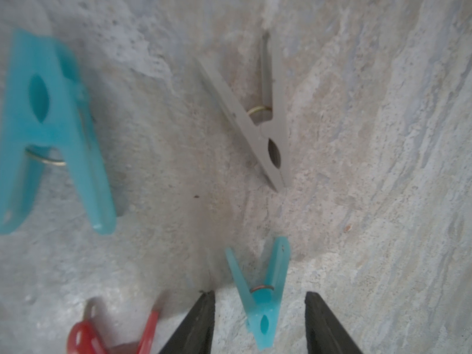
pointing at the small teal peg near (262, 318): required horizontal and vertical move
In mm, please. right 1; down 10
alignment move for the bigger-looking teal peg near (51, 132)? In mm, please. left 60; up 76
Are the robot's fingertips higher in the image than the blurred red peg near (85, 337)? yes
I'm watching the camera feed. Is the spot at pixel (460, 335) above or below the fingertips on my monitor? below
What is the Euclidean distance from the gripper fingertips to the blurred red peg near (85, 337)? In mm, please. 74
